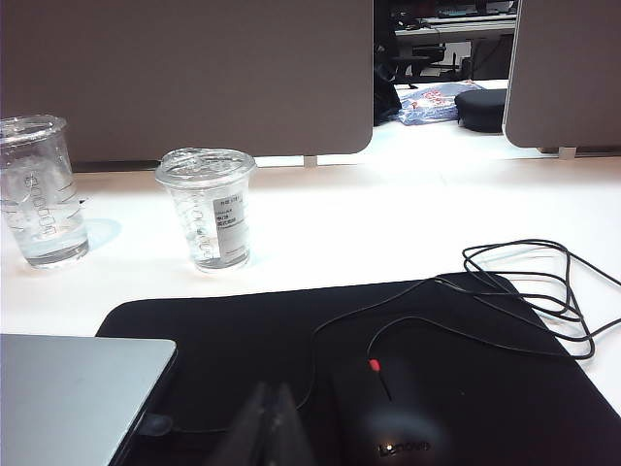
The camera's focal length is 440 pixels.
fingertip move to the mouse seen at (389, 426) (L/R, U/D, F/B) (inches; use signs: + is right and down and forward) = (+1.8, +5.3, +3.5)
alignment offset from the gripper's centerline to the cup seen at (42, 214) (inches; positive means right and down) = (-10.8, +5.4)
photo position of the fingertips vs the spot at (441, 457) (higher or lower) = higher
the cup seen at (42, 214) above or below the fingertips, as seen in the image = above
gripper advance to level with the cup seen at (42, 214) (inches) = 12.7
